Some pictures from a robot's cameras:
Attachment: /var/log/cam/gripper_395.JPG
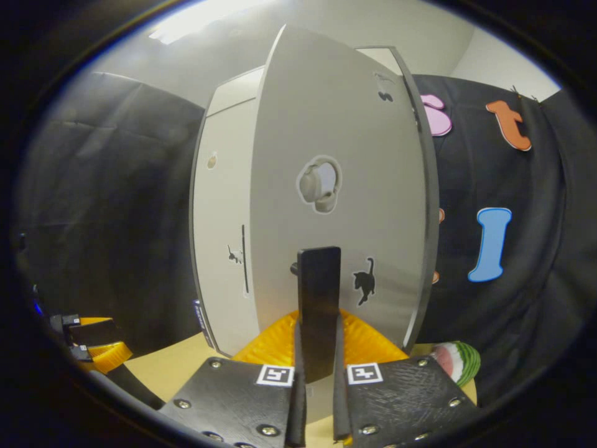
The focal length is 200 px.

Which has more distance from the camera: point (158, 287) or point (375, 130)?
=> Point (158, 287) lies farther out.
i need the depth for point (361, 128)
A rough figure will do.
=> 160mm or so.
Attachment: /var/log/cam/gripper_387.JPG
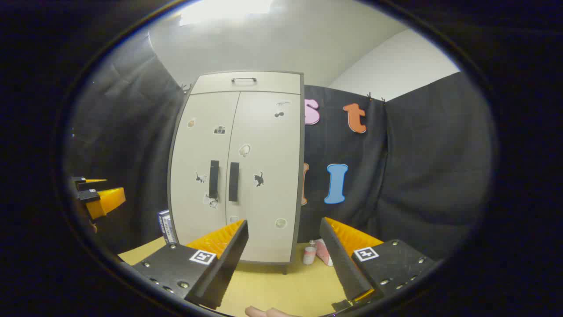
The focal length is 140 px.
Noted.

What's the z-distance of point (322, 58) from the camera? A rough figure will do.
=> Close to 1420mm.
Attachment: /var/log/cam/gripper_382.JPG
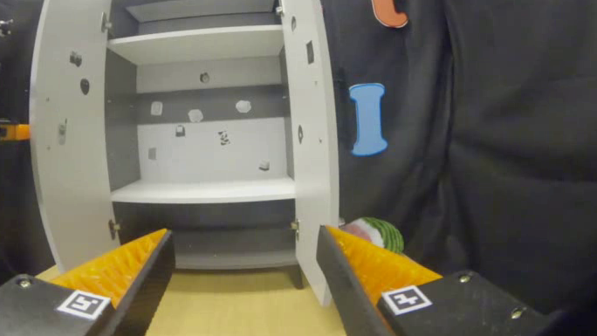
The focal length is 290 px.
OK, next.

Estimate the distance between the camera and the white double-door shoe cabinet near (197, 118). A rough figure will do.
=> Roughly 824mm from the viewpoint.
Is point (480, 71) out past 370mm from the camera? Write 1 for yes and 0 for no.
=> 1
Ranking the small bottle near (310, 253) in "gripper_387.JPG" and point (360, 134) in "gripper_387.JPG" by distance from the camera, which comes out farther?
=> The farther one is point (360, 134) in "gripper_387.JPG".
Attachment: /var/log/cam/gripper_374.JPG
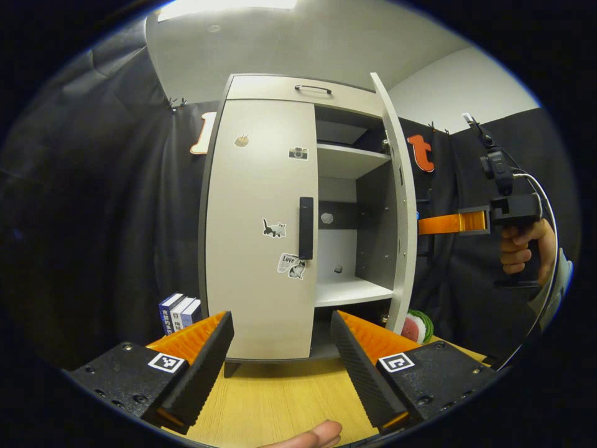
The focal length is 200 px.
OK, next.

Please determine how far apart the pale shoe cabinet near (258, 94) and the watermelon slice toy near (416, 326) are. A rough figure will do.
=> Best guess: 1045mm.
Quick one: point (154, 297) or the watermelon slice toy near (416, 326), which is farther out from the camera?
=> Point (154, 297), I'd say.
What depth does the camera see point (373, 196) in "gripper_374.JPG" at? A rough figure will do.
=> Roughly 644mm.
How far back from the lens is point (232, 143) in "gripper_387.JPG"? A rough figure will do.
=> Maybe 483mm.
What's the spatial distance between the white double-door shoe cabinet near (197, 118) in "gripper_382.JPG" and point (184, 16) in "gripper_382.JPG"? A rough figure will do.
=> I'd say 390mm.
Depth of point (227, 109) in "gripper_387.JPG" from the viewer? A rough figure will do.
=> 498mm or so.
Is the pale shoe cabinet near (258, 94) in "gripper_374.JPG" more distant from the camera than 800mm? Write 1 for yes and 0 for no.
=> 0
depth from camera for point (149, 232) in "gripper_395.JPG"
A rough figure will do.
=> I'd say 440mm.
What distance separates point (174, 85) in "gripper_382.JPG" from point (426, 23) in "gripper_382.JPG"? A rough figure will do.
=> Somewhere around 1064mm.
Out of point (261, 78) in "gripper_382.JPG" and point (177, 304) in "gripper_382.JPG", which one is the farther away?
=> Point (261, 78) in "gripper_382.JPG", it's more distant.
